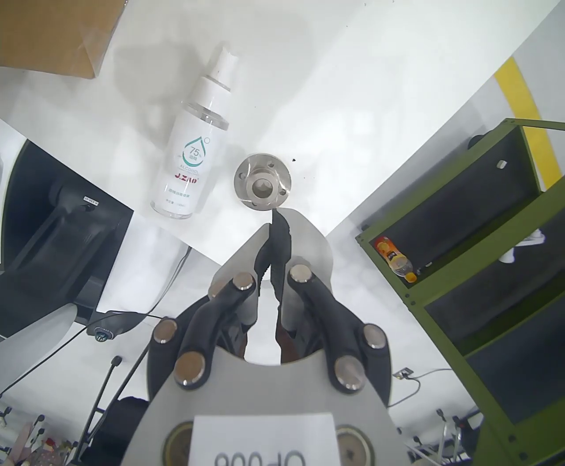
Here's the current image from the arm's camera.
In the photo, does the white spray bottle lie right or left of the box at pixel (59, 33)? Return JSON.

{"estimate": "right"}

What vertical direction in the picture is the green open-framed crate at pixel (493, 317) from the box at pixel (59, 33), up or down? Return JSON.

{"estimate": "down"}

With respect to the green open-framed crate at pixel (493, 317), where is the box at pixel (59, 33) in depth from the camera: farther or closer? Return JSON.

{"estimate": "closer"}

one word, left or right: which side of the box at pixel (59, 33) is the green open-framed crate at pixel (493, 317) on in the picture? Return JSON.

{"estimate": "right"}

